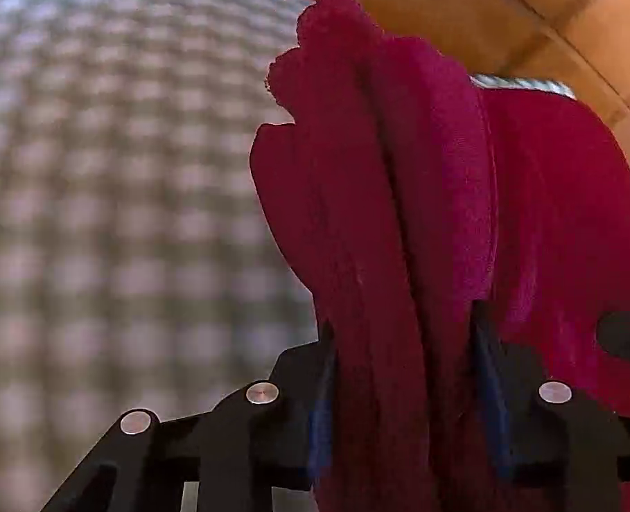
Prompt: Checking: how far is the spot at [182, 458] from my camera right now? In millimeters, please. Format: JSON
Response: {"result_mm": 75}

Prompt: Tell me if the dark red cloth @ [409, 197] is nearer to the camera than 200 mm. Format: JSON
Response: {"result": true}

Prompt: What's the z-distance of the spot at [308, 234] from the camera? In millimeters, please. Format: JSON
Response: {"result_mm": 126}

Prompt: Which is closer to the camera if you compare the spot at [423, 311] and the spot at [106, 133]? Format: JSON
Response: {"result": "spot at [423, 311]"}

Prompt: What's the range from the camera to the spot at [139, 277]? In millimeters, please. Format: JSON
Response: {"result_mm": 189}

